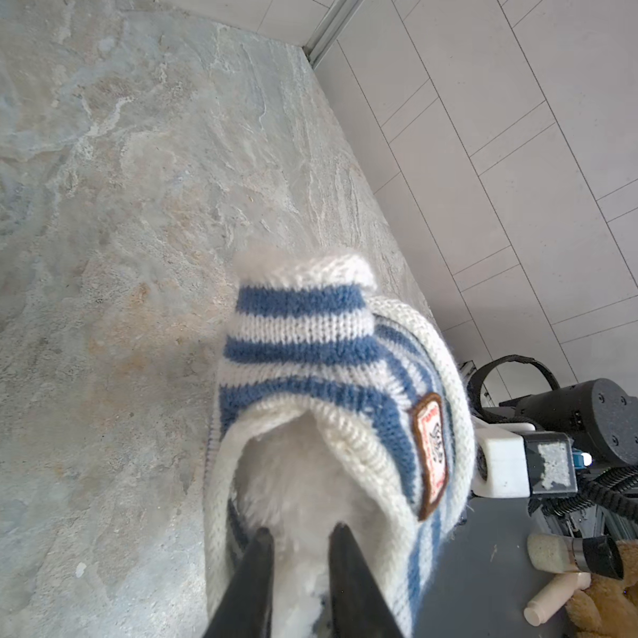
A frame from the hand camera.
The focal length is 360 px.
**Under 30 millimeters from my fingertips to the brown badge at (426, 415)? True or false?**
False.

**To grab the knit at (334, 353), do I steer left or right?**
right

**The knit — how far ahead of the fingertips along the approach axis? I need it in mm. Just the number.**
29

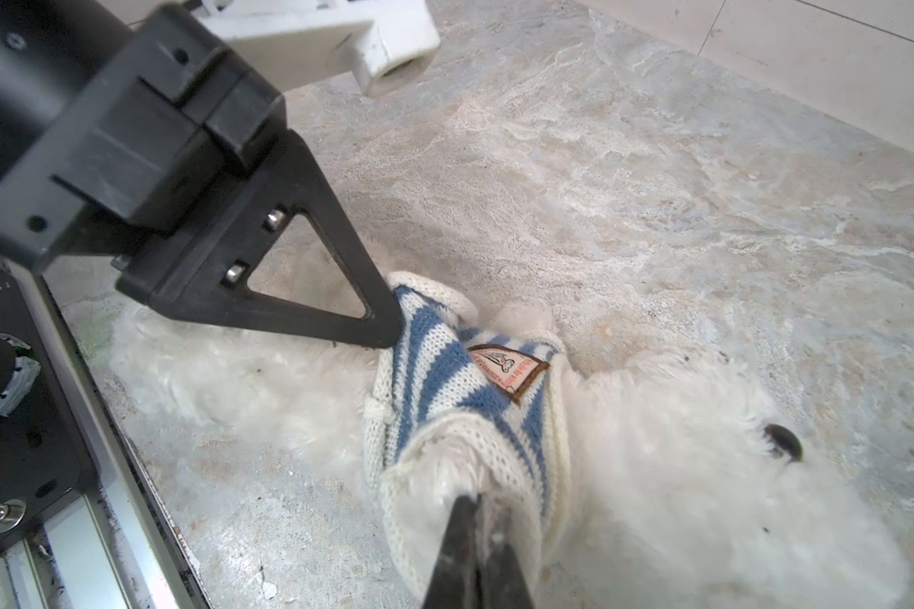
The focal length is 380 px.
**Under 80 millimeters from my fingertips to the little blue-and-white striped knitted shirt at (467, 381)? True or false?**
True.

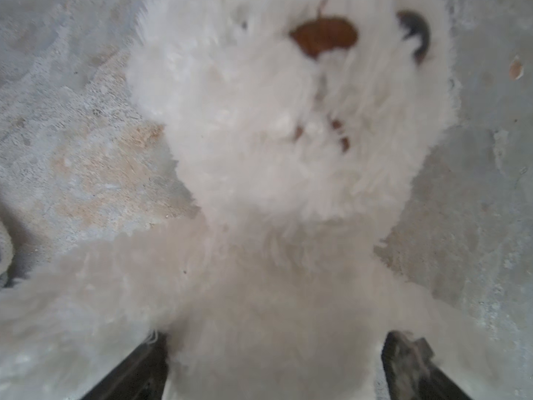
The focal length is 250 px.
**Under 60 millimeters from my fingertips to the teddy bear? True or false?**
False.

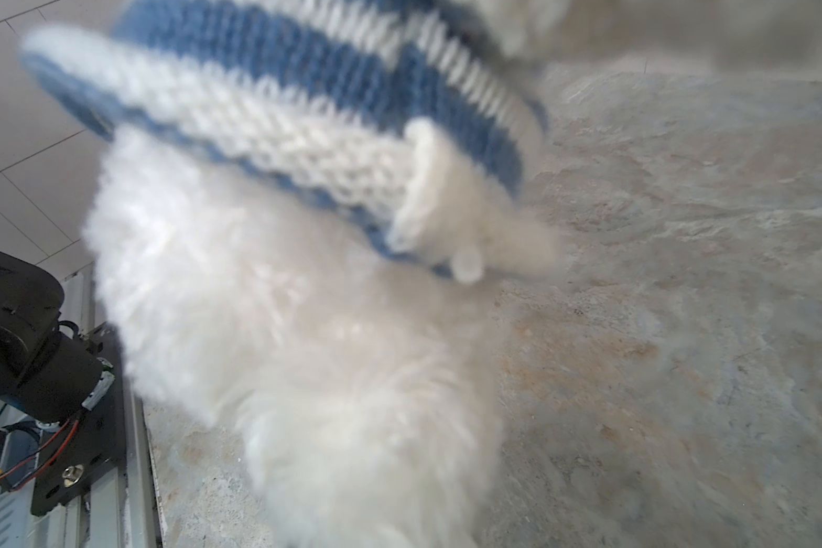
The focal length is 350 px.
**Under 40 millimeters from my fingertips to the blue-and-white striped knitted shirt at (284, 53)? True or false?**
False.

